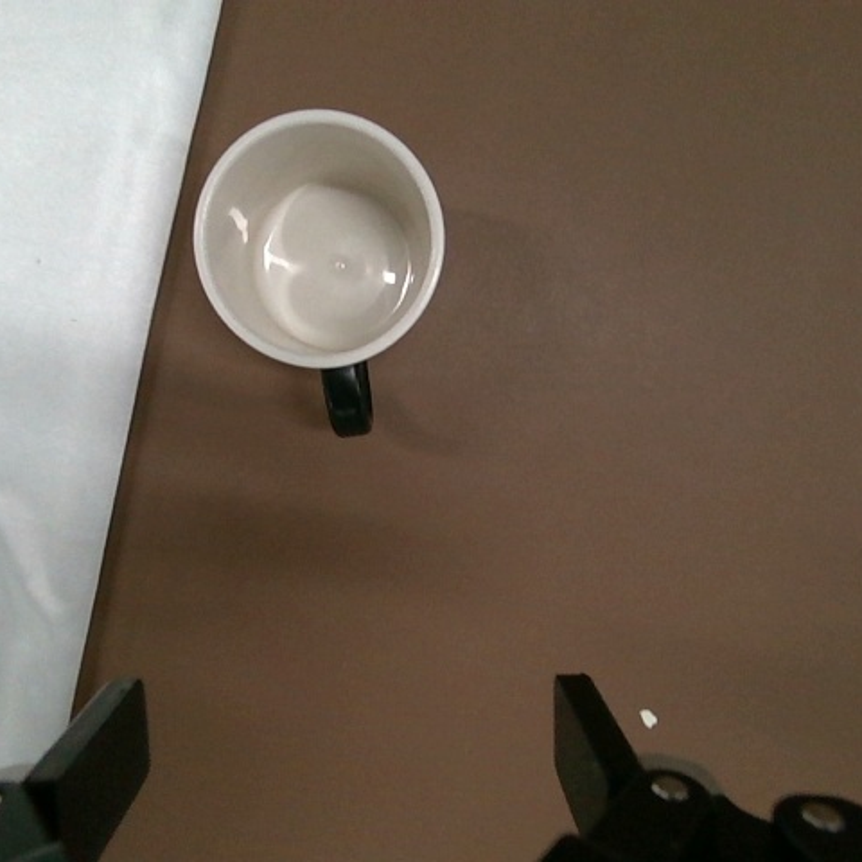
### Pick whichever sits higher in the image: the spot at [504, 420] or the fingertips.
the spot at [504, 420]

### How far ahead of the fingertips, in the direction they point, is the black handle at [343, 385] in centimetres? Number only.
14.1

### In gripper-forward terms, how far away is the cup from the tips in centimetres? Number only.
19.6

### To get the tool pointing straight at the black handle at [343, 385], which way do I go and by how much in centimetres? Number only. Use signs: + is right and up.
(-1.1, 6.5)

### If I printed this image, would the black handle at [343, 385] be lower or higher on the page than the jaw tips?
higher

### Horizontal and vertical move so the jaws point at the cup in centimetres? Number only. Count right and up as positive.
(-2.6, 14.1)

